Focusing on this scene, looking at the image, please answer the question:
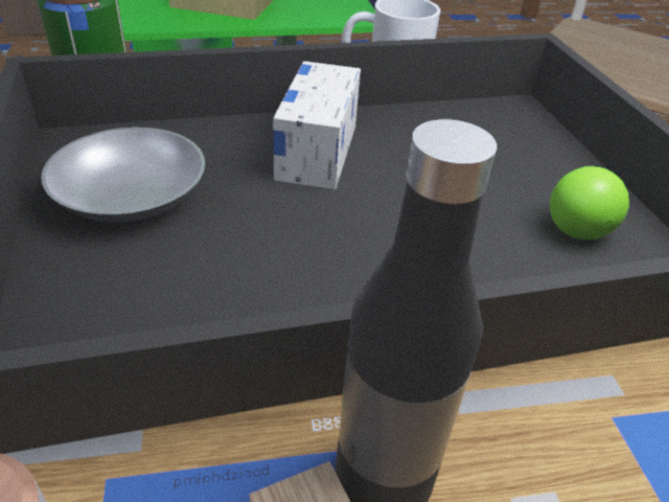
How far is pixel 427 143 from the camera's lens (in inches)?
8.50

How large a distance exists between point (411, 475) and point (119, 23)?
1.843ft

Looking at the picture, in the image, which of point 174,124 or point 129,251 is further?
point 174,124

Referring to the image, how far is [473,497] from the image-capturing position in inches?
14.24

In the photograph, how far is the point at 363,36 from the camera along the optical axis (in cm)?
275.3

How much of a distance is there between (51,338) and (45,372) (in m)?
0.109

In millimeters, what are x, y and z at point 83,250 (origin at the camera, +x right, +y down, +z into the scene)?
(-206, 0, 501)

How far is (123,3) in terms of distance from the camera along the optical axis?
1.415m

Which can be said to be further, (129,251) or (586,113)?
(586,113)

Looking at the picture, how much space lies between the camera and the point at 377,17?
705 millimetres

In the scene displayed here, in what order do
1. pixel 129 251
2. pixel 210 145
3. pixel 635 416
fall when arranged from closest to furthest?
pixel 635 416 → pixel 129 251 → pixel 210 145

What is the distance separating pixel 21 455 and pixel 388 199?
0.363m

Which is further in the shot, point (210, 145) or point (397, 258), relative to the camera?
point (210, 145)

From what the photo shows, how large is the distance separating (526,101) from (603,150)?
0.138m

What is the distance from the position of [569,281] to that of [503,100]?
0.408 metres

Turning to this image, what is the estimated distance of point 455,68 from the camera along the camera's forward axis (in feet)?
2.345

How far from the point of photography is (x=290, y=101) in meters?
0.571

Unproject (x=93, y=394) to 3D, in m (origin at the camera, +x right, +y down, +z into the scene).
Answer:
(-0.138, 0.083, 0.351)

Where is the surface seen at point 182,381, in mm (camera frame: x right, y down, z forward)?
(-90, 77, 362)

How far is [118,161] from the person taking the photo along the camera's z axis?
0.585 metres

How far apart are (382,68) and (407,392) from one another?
0.502m

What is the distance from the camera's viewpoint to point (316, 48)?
0.658 meters

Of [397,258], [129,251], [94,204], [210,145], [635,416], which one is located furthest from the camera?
[210,145]
